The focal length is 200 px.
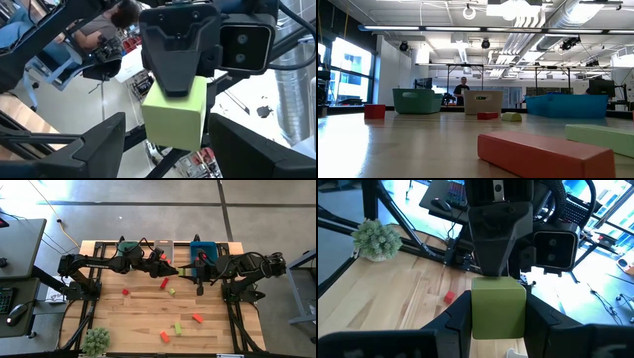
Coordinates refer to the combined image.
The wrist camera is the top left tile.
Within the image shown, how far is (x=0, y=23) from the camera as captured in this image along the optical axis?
1.85 m

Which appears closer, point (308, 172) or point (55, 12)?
point (308, 172)

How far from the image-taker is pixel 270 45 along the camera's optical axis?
185 mm

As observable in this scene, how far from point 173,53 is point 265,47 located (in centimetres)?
9.4

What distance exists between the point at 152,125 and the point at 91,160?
0.07 m

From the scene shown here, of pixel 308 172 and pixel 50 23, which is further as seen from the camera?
pixel 50 23

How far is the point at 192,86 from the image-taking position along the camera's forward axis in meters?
0.14

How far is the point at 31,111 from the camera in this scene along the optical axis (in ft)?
2.08

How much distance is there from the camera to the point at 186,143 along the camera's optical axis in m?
0.13

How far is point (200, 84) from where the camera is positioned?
0.451 ft

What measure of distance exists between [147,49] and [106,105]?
10.663 ft

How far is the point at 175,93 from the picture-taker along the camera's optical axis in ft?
0.42

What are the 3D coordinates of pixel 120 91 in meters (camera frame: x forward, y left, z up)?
(4.343, 0.816, -0.067)

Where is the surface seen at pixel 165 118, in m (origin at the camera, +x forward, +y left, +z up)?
(0.128, -0.005, -0.019)

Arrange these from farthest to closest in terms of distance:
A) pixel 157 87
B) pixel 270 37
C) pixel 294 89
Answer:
pixel 294 89, pixel 270 37, pixel 157 87

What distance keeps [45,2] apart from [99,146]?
1.58m

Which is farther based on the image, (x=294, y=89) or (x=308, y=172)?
(x=294, y=89)

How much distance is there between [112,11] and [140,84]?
4283 mm

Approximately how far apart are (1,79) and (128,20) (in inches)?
12.16

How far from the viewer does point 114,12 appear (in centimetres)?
46.0

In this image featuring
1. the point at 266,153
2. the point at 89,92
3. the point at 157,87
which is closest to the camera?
the point at 266,153

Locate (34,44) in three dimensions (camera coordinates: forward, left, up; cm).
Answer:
(41.3, 26.3, 9.4)

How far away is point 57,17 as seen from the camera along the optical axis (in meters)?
0.40
